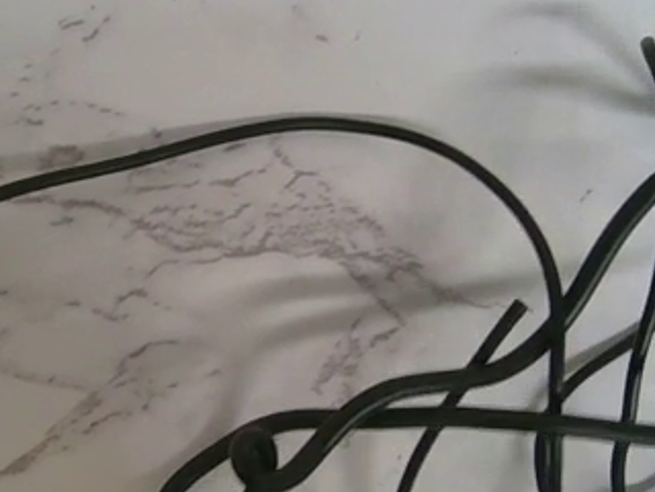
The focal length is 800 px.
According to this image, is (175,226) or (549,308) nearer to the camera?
(175,226)

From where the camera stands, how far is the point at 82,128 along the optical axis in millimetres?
100

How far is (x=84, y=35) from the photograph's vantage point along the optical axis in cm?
10.0

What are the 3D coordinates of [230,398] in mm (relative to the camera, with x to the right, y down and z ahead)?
(-13, 21, 108)

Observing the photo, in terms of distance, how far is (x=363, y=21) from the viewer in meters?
0.114

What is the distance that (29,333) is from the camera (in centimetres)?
9.8

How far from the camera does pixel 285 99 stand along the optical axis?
110mm

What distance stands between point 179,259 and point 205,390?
18mm

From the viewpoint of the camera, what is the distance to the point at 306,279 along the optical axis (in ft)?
0.367

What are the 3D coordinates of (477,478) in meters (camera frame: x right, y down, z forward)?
(0.023, 0.035, 0.123)

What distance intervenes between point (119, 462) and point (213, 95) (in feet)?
0.166

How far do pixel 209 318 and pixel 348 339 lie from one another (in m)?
0.021

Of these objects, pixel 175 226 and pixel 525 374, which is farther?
pixel 525 374

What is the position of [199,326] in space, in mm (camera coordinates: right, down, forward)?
(-17, 11, 106)

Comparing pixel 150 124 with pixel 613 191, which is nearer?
pixel 150 124

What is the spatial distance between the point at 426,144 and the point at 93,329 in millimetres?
54

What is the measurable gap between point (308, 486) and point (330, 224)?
0.122ft

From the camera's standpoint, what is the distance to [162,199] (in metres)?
0.104

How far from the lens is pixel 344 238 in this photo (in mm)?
114

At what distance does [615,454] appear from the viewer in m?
0.131

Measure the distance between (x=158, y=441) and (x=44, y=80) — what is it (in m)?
0.049
